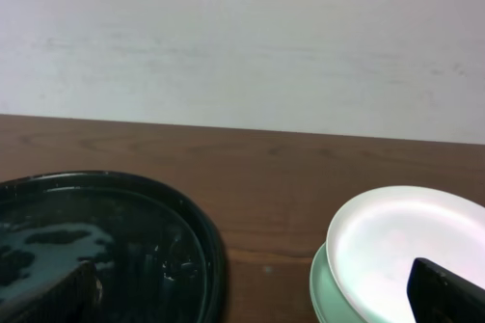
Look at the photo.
The plate at 399,223 - right of the hand or not?
[A] Yes
[B] No

A

How far in front of the end effector tip, along its axis, is the plate at 399,223?
[A] 95 mm
[B] 45 mm
[C] 201 mm
[D] 425 mm

C

